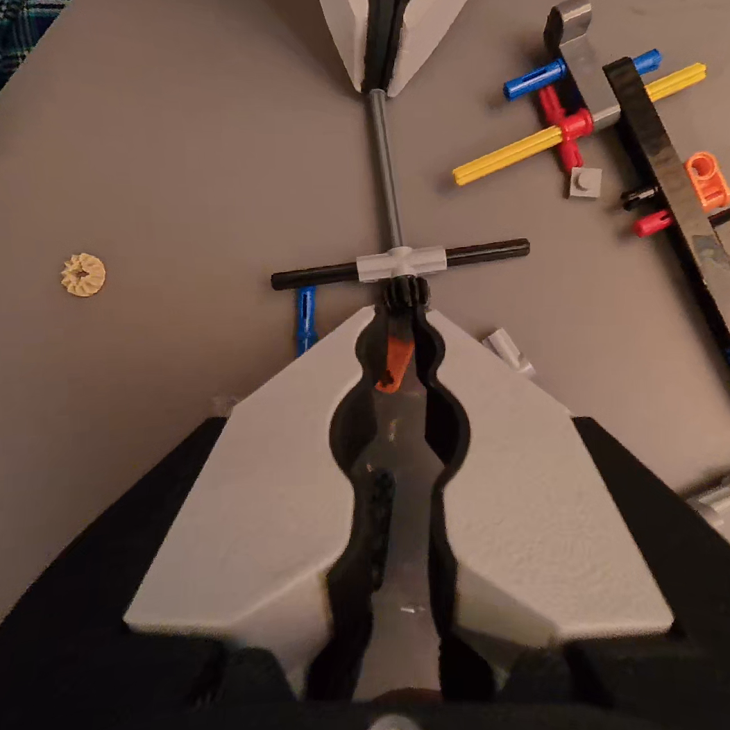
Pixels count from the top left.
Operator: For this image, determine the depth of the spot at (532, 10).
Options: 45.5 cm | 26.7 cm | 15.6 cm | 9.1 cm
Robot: 15.6 cm
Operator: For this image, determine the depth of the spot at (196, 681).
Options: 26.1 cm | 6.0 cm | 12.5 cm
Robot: 6.0 cm
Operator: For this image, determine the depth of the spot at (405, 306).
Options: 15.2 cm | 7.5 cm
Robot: 15.2 cm
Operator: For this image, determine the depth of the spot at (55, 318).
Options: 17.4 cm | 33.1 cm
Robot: 17.4 cm
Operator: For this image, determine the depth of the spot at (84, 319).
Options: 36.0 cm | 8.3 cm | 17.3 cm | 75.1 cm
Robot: 17.3 cm
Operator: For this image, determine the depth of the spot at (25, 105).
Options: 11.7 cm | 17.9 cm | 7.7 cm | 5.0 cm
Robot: 17.9 cm
